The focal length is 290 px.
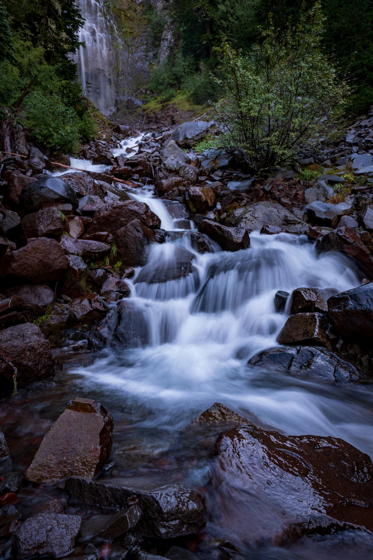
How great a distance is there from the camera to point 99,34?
31656 millimetres

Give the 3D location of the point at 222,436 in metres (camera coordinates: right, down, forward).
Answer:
(0.29, 1.27, 2.35)

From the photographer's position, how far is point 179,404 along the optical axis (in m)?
3.63

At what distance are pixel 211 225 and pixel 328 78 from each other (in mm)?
6964

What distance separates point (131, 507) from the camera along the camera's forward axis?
1.77 metres

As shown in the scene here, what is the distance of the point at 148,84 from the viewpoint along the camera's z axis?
33062 mm

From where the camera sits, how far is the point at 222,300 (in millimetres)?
6664

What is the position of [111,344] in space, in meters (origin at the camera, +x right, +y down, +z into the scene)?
(-1.36, 1.16, 5.26)

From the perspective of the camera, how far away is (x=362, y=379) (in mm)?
4086

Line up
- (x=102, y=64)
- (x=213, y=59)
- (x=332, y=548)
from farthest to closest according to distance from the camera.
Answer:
1. (x=102, y=64)
2. (x=213, y=59)
3. (x=332, y=548)

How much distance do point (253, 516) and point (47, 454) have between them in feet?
5.10

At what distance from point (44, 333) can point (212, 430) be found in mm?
3496

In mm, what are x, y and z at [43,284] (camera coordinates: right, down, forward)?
(-2684, 87, 5453)

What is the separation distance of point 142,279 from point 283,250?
12.2 feet

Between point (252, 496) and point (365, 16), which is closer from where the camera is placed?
point (252, 496)

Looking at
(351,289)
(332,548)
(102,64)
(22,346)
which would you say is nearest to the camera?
(332,548)

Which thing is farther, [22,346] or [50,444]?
[22,346]

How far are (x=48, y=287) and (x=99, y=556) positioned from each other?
4.58 metres

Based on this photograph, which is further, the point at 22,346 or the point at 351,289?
the point at 351,289

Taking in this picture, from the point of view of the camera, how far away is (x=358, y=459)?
91.9 inches

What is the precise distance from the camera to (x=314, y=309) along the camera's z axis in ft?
16.6

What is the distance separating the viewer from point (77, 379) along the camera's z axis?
4.07 m

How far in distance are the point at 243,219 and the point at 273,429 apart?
727 centimetres
